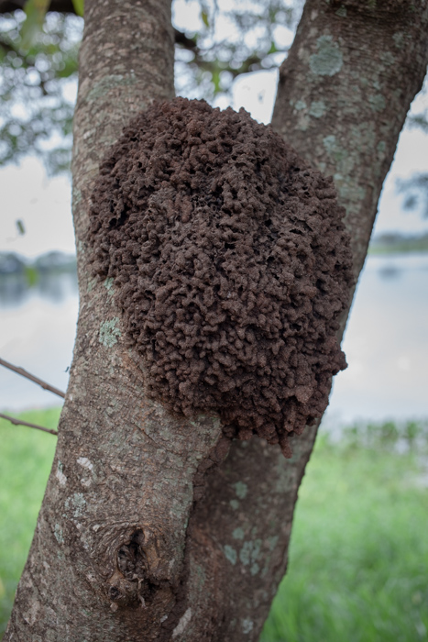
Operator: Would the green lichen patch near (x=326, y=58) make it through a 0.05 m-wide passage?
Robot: yes
